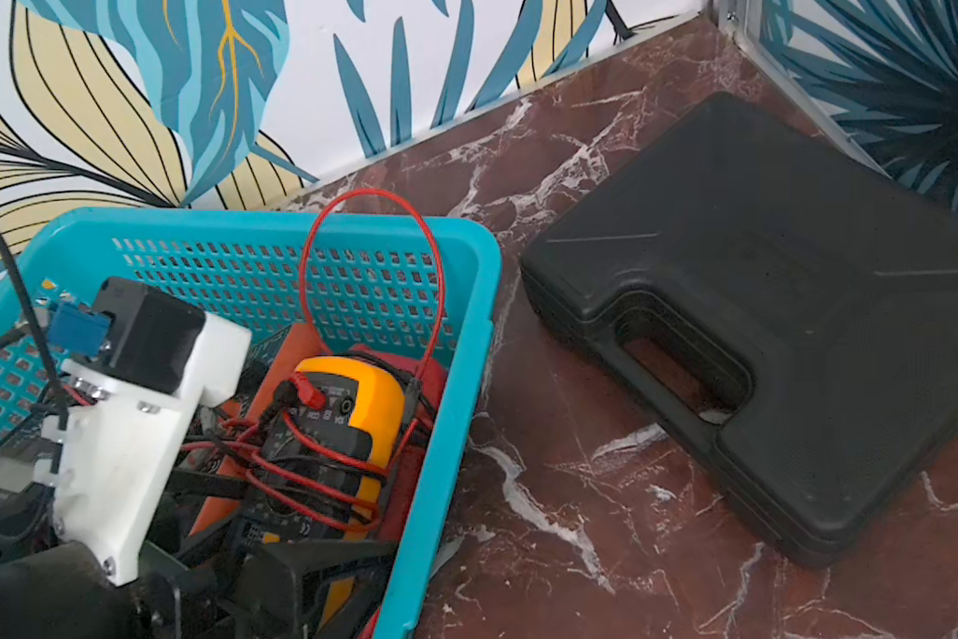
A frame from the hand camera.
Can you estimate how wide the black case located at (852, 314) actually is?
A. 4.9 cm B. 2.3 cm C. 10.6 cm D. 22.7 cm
D
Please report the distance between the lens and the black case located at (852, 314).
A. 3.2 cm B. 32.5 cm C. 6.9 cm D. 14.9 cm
B
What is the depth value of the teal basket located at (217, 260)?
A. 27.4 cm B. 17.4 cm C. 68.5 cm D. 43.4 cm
D
